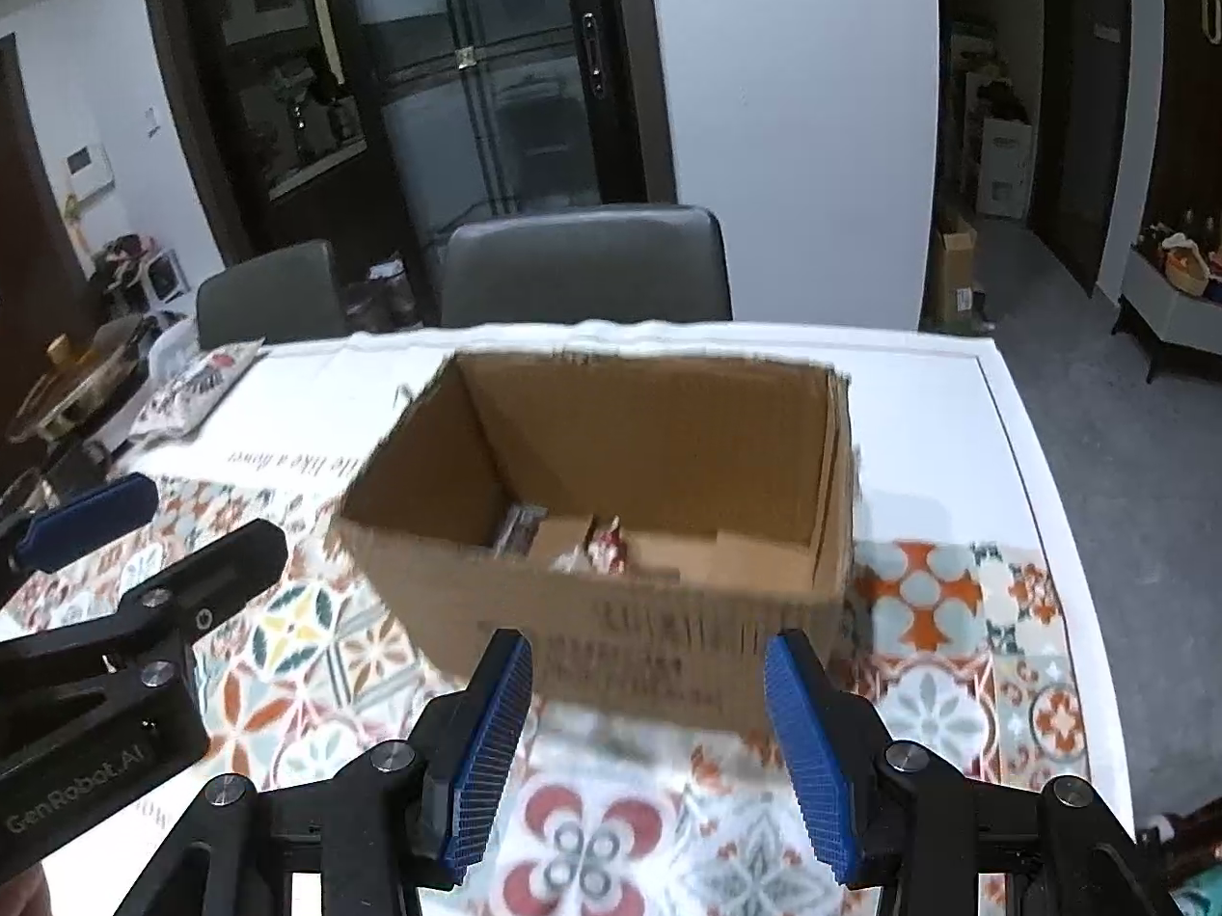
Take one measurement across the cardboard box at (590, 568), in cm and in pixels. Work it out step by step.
Physical size ≈ 19.1 cm
Edges: (579, 702), (610, 355)
Apparent size = √((610 - 579)² + (702 - 355)²) = 348 px
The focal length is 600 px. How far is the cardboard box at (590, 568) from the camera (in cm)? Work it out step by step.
Distance from the camera = focal length × physical size / apparent size = 600 × 19.1 / 348 = 32.9 cm
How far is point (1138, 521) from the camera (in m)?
1.186
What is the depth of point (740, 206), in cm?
123.3
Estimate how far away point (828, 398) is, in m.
0.301
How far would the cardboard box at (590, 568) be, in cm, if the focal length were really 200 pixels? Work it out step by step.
Distance from the camera = focal length × physical size / apparent size = 200 × 19.1 / 348 = 11.0 cm
